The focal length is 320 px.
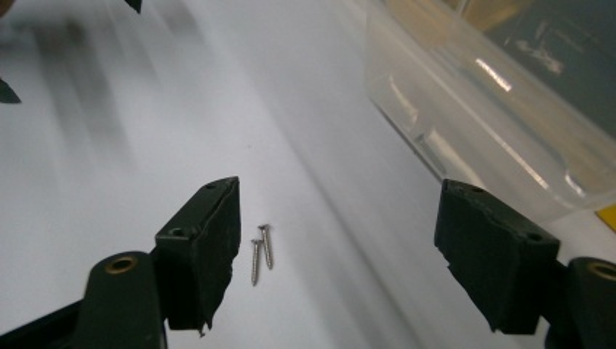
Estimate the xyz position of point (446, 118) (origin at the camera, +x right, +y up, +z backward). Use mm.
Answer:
(90, 36, -204)

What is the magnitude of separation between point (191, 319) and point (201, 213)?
2.3 centimetres

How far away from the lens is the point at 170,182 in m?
0.200

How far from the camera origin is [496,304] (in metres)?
0.073

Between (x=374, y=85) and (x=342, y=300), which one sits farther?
(x=374, y=85)

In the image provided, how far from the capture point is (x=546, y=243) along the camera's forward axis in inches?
2.57

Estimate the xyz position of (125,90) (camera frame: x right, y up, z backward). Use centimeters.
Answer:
(-13.6, 6.2, -23.5)

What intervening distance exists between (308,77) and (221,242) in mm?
171

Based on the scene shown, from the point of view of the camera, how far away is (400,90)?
21.6 cm

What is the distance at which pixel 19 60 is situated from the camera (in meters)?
0.256

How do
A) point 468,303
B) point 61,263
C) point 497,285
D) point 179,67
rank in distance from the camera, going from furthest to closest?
point 179,67, point 61,263, point 468,303, point 497,285

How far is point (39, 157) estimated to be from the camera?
0.216 metres

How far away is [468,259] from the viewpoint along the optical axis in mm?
84

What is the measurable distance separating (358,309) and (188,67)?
20.6cm

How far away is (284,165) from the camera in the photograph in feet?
0.654

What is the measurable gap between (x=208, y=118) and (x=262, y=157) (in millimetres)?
51

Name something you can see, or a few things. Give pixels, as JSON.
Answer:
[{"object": "pulled-out clear drawer", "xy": [481, 122]}]
